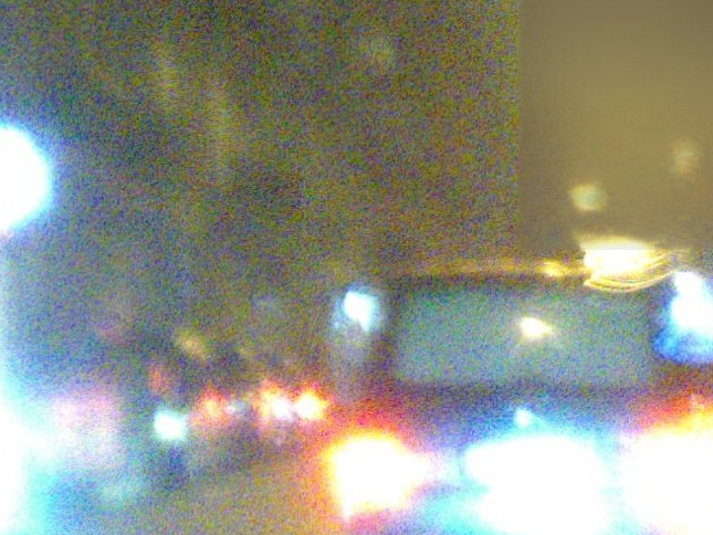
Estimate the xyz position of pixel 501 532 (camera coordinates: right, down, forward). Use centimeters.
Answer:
(72, 132, 1892)

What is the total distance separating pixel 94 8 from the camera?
57655 mm

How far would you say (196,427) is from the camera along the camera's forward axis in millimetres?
40327

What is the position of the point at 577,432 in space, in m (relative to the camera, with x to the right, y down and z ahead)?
(1.10, 0.82, 18.91)

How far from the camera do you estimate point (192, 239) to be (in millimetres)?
62115

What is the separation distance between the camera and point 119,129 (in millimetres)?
55970

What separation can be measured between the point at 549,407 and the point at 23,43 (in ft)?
106

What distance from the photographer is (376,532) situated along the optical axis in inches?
750

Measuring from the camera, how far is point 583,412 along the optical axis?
1891 centimetres

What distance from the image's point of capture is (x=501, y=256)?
62.5 ft

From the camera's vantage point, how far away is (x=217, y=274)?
55017 mm

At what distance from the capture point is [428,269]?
19138mm

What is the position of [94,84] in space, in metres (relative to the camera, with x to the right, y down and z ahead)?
(-3.83, -2.66, 56.01)

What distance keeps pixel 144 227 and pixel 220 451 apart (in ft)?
72.7
